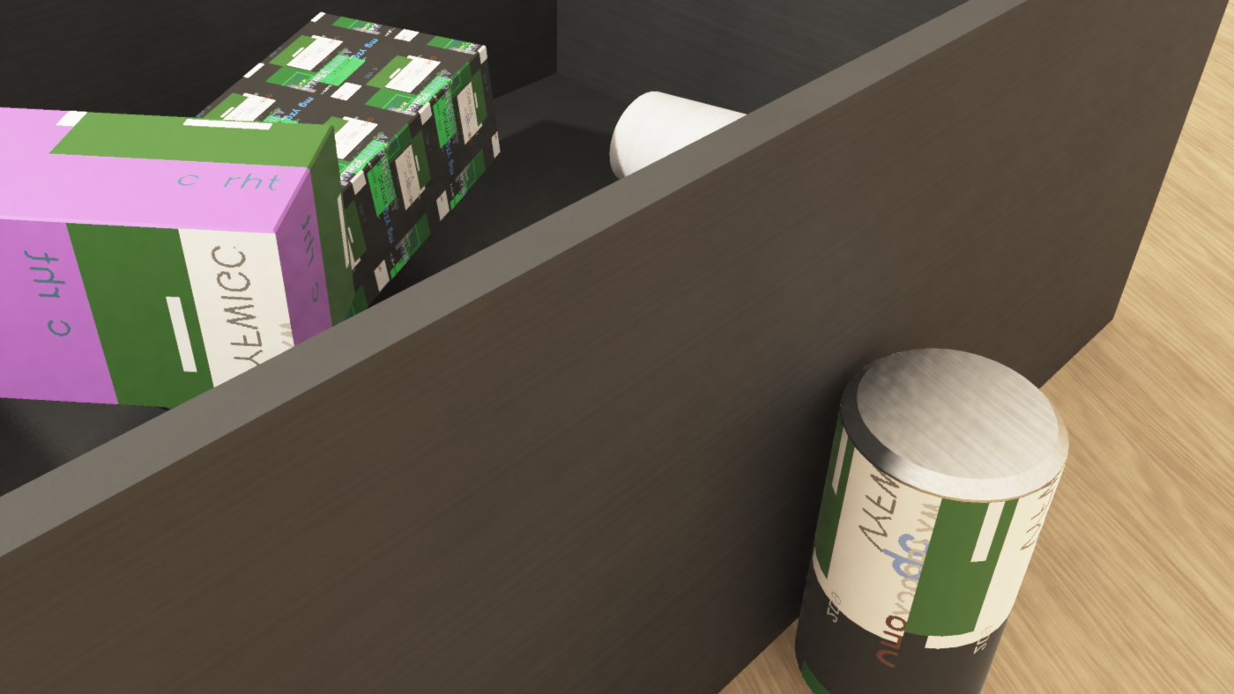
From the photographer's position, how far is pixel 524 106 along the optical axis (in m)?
0.745

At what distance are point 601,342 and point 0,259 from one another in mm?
201

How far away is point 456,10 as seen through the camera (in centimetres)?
69.5

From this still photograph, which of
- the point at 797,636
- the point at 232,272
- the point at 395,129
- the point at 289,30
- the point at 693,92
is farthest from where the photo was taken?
the point at 693,92

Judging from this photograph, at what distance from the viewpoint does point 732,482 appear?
13.24 inches

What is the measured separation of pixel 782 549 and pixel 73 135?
26.7 centimetres

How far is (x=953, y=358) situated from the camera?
1.191 ft

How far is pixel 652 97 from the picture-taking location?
2.031 ft

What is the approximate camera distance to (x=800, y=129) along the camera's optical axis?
27.5 cm

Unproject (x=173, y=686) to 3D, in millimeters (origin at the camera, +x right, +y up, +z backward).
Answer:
(-77, -59, -203)

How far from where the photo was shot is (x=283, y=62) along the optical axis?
0.536m

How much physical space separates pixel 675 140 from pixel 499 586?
0.365 meters

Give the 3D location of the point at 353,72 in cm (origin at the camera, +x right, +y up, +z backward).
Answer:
(-11.9, 12.4, -52.7)

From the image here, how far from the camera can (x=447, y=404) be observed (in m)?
0.223

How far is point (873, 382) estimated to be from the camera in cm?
35.3

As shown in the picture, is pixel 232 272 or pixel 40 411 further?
pixel 40 411

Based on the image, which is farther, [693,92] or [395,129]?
[693,92]

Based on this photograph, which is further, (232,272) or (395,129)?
(395,129)

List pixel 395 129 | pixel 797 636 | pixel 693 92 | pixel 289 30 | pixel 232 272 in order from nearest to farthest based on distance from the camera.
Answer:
pixel 232 272
pixel 797 636
pixel 395 129
pixel 289 30
pixel 693 92

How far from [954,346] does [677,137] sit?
216 mm

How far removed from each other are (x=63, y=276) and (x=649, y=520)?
0.617 feet

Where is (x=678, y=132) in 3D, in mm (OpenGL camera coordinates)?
(31, 109, -592)

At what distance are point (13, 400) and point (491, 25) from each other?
0.357 meters
